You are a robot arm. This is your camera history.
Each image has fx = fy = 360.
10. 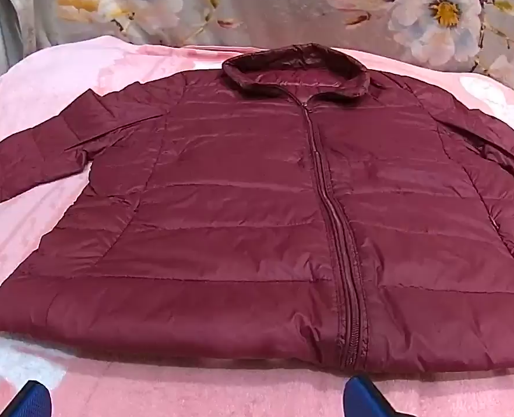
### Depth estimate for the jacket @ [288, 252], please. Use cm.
24.4 cm

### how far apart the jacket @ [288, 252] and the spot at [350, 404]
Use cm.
14.5 cm

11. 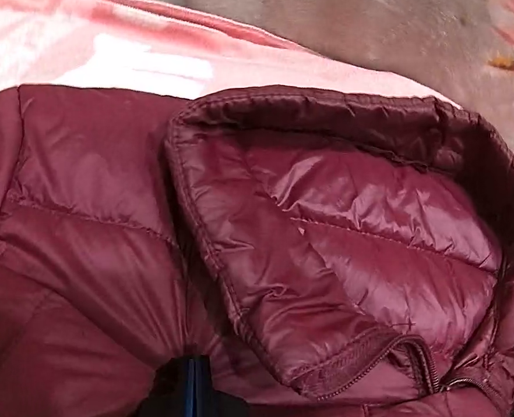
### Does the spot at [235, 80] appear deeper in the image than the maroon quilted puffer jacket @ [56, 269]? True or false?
true

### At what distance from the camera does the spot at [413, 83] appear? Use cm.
29.7 cm

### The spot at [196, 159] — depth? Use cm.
13.1 cm

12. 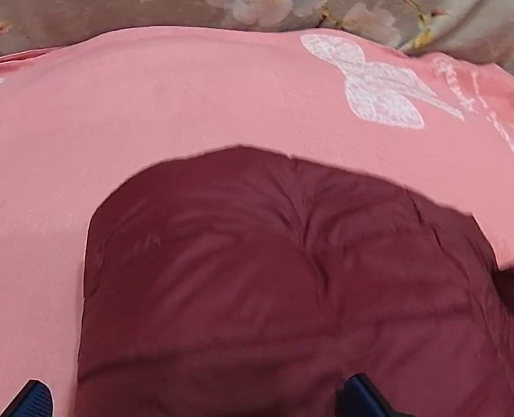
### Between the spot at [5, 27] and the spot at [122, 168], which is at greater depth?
the spot at [5, 27]

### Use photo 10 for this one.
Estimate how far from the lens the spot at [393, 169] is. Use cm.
36.8 cm

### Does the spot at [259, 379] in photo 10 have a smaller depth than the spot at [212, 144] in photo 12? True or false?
true

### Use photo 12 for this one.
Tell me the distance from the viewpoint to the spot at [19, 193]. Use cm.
27.9 cm

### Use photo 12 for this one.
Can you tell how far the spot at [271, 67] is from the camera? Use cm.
46.7 cm

